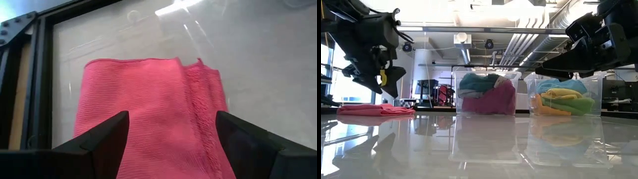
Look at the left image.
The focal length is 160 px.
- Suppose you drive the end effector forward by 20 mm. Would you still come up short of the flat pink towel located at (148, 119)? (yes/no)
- Yes.
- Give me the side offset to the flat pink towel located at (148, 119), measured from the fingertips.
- Left by 2.2 cm.
